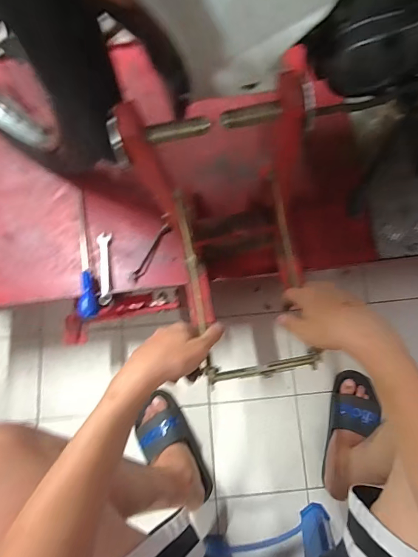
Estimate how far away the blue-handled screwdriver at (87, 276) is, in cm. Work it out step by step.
Edge pixels: (82, 191), (82, 321)
Real size parallel to the image plane: about 25.7 cm
Size in pixels = 321 - 191 = 130 px
Focal length: about 360 px
Distance = focal length * real size / size in pixels = 360 * 25.7 / 130 = 71.2 cm
